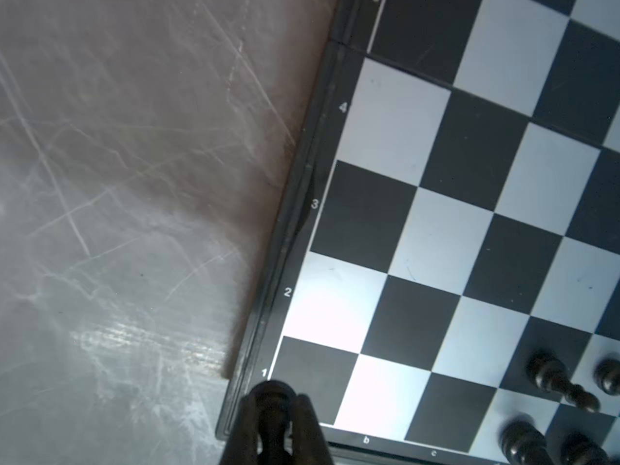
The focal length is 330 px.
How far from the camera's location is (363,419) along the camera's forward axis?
15.6cm

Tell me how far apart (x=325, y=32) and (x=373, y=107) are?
4.0 centimetres

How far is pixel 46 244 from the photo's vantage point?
130 millimetres

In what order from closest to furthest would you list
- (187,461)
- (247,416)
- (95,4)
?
(247,416) < (95,4) < (187,461)

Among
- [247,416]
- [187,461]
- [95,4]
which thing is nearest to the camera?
[247,416]

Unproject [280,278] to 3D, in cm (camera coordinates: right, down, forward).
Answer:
(-1.3, 1.7, 13.2)

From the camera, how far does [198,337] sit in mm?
153

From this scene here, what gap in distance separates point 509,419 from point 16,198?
0.244 m

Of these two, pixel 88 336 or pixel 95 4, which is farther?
pixel 88 336

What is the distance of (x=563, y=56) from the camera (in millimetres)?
138

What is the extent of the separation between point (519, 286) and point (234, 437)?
0.452ft

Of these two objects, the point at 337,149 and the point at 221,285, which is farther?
the point at 221,285

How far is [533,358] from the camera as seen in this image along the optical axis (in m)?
0.166

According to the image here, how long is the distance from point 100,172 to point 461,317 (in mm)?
168

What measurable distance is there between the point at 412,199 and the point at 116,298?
135 mm

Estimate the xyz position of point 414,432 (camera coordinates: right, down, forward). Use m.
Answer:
(0.048, 0.088, 0.162)

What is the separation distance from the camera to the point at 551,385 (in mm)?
160

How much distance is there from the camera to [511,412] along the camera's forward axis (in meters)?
0.171

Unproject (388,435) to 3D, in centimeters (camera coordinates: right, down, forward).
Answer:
(3.6, 8.9, 16.0)

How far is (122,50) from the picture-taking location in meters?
0.122

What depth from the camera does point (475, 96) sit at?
134 mm

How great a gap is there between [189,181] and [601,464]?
230 millimetres

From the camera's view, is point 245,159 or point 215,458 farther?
point 215,458
